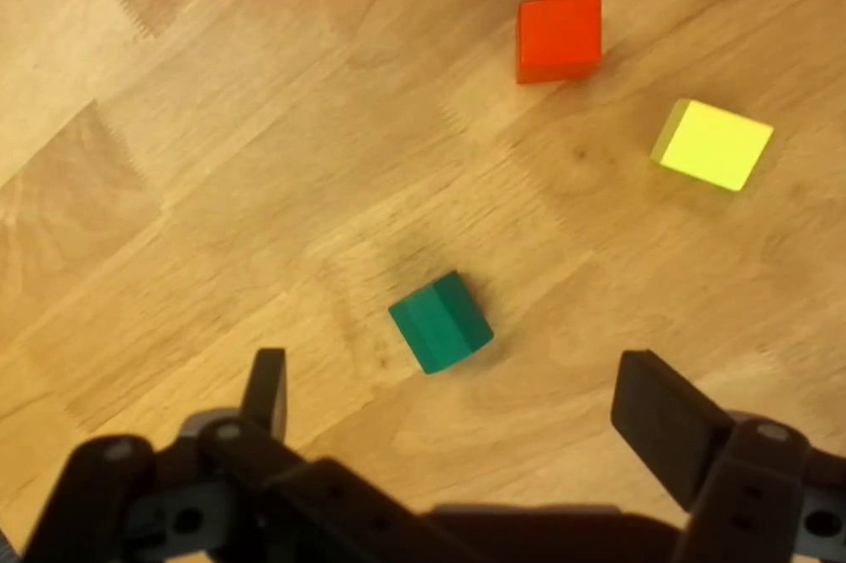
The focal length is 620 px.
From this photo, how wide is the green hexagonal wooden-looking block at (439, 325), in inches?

1.5in

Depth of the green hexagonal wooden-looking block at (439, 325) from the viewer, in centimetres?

28.3cm

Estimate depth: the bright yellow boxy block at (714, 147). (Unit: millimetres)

256mm

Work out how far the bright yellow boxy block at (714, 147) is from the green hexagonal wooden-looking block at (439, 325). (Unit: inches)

5.3in

